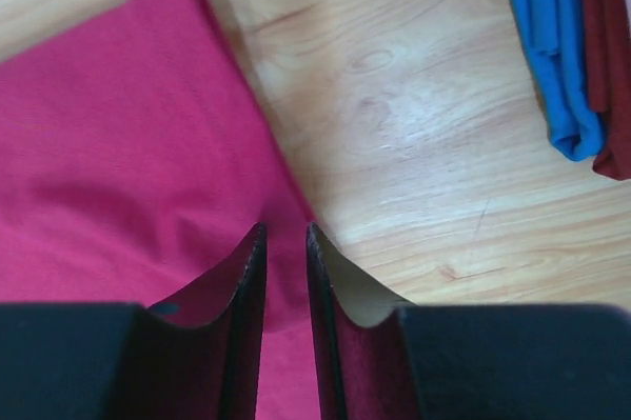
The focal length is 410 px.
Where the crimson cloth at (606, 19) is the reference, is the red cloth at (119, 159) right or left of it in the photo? Left.
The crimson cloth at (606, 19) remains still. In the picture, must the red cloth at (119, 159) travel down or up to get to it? Up.
